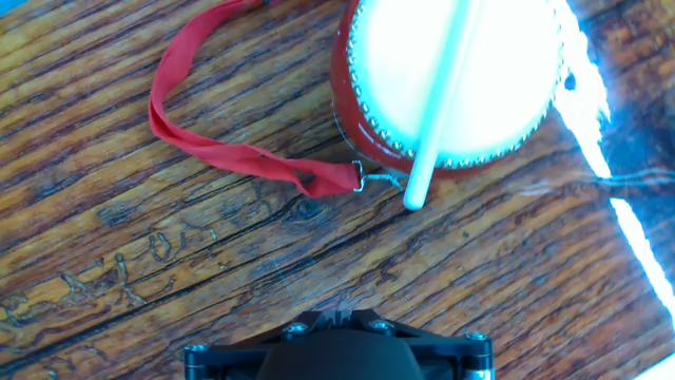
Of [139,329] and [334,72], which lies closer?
[334,72]

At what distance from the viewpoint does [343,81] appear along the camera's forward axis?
1.179 ft

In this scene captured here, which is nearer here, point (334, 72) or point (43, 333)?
point (334, 72)

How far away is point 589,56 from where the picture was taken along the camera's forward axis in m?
0.47

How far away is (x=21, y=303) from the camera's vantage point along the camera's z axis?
43.3 cm

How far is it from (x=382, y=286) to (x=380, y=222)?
0.06m

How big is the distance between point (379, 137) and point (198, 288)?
0.747 feet

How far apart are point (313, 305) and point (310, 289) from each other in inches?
0.62

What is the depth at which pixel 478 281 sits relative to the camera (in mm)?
472

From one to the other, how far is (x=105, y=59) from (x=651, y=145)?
53.2 centimetres

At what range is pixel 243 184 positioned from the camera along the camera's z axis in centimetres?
44.7

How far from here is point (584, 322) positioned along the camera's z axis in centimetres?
48.4

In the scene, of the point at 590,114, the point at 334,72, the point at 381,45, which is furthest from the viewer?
the point at 590,114

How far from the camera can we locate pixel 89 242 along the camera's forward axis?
0.44 m

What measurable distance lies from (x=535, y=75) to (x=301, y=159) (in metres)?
0.20

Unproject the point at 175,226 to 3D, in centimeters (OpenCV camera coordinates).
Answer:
(-15.4, 2.7, 44.3)

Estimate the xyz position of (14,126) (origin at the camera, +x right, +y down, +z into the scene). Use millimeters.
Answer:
(-293, -63, 426)

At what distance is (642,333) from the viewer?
1.609ft

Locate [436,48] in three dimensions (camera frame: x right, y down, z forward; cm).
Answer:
(6.7, -10.6, 34.0)

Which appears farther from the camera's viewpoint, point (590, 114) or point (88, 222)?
point (590, 114)

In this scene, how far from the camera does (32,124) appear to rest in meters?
0.43

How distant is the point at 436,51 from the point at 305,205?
0.620 feet

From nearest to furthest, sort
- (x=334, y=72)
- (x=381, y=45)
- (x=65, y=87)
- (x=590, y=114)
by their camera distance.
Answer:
(x=381, y=45) < (x=334, y=72) < (x=65, y=87) < (x=590, y=114)
